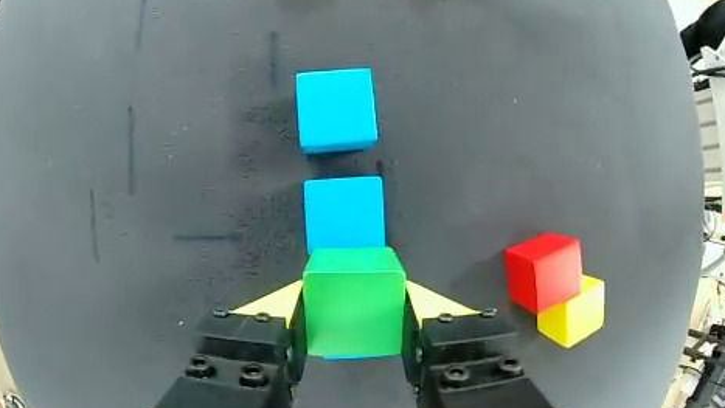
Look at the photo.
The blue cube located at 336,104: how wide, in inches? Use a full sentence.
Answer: From the image, the width of the blue cube located at 336,104 is estimated at 1.2 in.
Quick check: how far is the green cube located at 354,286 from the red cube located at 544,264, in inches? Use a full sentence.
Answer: As the crow flies, the green cube located at 354,286 to the red cube located at 544,264 is 3.8 in.
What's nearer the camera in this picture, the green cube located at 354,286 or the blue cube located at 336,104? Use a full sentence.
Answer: Weighing the green cube located at 354,286 against the blue cube located at 336,104 for camera distance, the nearer is the green cube.
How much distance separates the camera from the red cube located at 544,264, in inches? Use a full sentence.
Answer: The red cube located at 544,264 is at a depth of 5.0 in.
